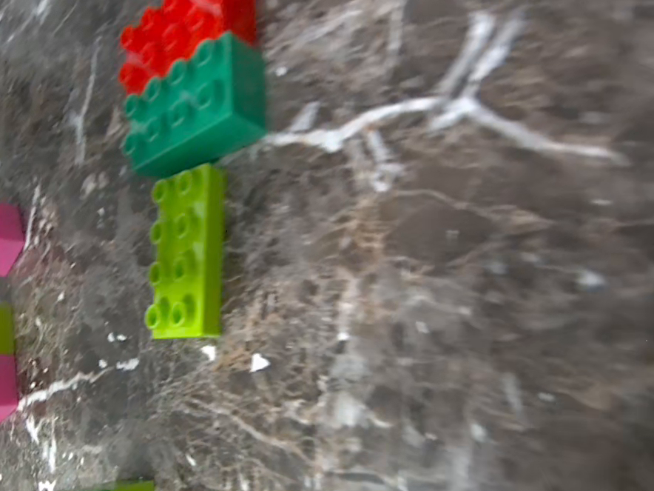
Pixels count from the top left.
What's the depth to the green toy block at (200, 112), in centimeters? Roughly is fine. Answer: About 19cm
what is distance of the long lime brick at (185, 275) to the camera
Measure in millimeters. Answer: About 190mm
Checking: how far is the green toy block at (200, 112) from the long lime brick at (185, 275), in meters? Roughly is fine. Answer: About 0.06m
